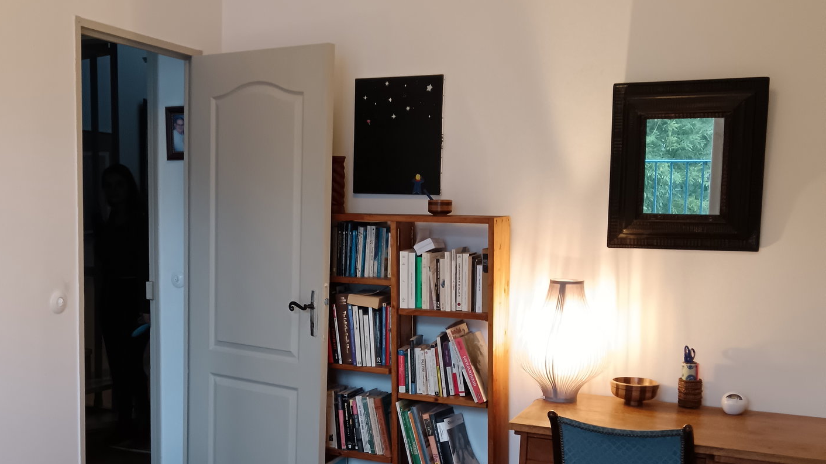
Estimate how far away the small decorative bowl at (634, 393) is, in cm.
355.5
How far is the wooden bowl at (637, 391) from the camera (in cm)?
355.5
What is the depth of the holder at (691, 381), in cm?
352.1
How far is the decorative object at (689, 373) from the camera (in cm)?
352.1
